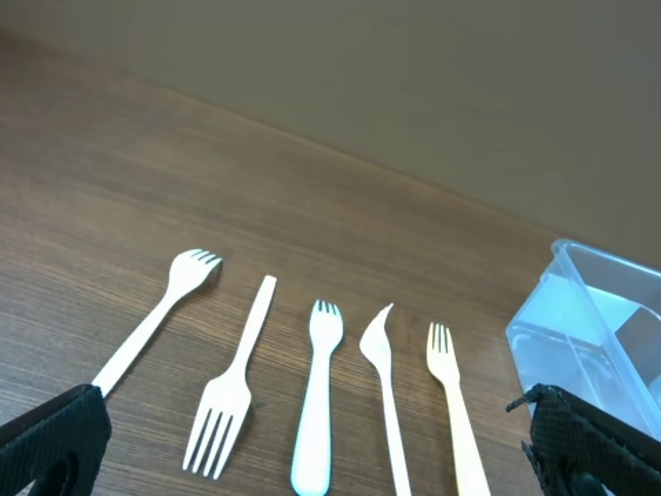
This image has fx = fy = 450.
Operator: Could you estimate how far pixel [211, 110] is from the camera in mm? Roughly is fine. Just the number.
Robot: 590
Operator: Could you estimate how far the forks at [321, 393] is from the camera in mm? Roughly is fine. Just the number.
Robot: 294
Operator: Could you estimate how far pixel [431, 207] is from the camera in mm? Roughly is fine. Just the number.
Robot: 577
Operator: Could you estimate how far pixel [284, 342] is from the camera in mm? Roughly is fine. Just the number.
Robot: 321
